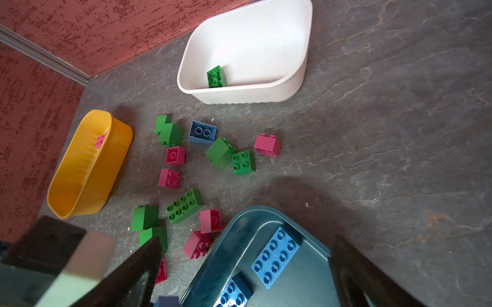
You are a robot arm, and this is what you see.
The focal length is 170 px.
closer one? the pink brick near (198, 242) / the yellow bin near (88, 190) pink brick
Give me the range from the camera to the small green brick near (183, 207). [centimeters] 30
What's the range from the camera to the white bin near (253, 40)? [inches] 14
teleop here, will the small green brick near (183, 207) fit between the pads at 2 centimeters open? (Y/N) N
